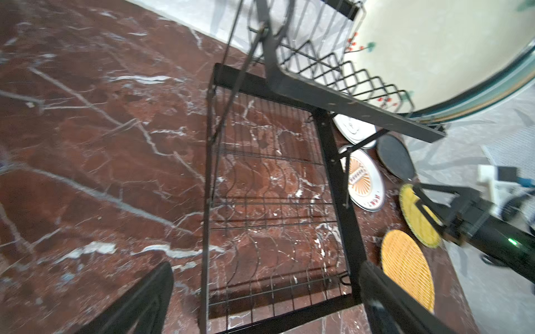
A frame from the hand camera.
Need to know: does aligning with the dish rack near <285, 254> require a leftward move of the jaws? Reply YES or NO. NO
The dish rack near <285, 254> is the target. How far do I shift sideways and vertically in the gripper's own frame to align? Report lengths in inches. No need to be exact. The sideways and vertical offset from the gripper's axis to the dish rack near <285, 254> is 1 in right and 8 in down.
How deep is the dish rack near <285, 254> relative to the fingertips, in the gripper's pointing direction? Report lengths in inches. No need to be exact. Depth-wise, along the approach, the dish rack near <285, 254> lies in front of the fingers by 7 in.
